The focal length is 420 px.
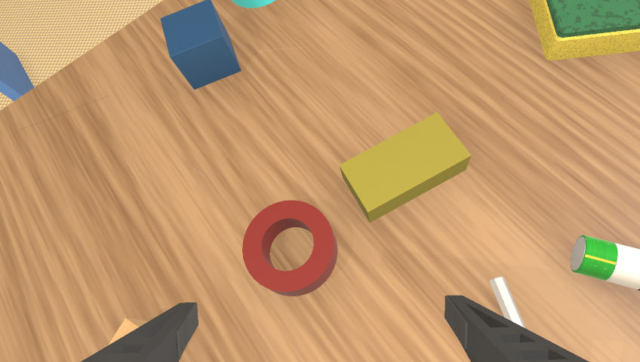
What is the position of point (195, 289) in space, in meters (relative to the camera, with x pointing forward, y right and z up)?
(0.266, -0.080, -0.069)

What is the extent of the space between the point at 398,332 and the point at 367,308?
22mm

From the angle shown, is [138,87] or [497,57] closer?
[497,57]

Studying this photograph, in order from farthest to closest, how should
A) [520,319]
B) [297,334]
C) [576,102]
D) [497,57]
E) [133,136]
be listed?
[133,136] → [497,57] → [576,102] → [297,334] → [520,319]

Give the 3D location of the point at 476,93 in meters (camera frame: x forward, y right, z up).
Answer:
(0.287, 0.108, 0.060)

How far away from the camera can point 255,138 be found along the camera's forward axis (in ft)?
0.993

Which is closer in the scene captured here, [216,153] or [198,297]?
[198,297]

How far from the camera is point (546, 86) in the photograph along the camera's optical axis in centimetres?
28.1

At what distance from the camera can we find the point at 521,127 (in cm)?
27.2

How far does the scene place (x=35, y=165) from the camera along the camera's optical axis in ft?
1.070

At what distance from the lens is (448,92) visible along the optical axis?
29.1 centimetres

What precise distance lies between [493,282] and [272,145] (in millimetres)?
168

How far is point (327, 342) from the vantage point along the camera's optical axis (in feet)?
0.788

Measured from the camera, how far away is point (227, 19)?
13.92 inches

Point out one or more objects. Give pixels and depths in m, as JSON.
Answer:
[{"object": "block", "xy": [404, 167], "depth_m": 0.252}, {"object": "cube", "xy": [200, 44], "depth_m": 0.293}]

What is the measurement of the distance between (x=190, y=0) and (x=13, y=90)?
1.429m

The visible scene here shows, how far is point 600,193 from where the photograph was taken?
24.8cm

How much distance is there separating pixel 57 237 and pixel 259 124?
165 mm
